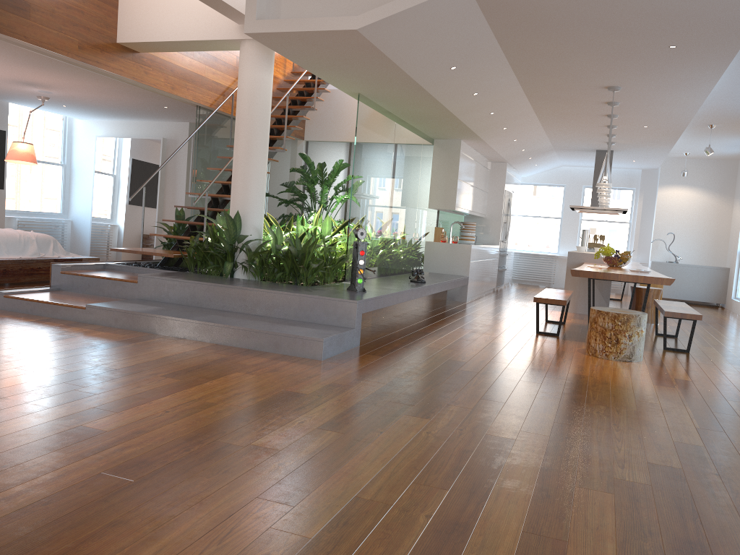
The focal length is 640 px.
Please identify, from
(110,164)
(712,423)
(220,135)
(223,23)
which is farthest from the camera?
(110,164)

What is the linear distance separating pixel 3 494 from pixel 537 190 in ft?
42.2

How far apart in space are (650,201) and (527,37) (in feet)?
29.1

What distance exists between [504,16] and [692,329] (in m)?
3.47

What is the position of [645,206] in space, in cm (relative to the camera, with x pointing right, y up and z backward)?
(550, 142, -1279)

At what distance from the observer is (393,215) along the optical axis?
7.77 m

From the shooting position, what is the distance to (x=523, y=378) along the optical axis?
14.4 feet

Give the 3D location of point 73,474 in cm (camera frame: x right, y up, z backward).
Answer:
(-104, -69, -224)

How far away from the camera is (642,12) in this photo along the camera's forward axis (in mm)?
4314

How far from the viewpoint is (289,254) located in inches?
225

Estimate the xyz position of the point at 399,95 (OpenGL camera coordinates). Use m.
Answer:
(0.29, 1.80, -6.33)

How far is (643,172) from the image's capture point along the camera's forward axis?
12.8 m

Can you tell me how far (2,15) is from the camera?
205 inches

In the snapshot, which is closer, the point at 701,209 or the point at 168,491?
the point at 168,491

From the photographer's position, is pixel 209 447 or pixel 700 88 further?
pixel 700 88

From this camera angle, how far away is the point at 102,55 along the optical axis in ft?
20.4

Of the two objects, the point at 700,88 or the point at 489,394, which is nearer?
the point at 489,394

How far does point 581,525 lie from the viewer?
2155mm

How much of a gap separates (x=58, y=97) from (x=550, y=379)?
295 inches

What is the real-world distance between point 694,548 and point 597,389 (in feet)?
7.30

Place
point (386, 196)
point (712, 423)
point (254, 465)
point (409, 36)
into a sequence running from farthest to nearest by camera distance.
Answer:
point (386, 196), point (409, 36), point (712, 423), point (254, 465)

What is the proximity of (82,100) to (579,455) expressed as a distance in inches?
322

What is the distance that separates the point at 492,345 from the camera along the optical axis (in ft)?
18.4
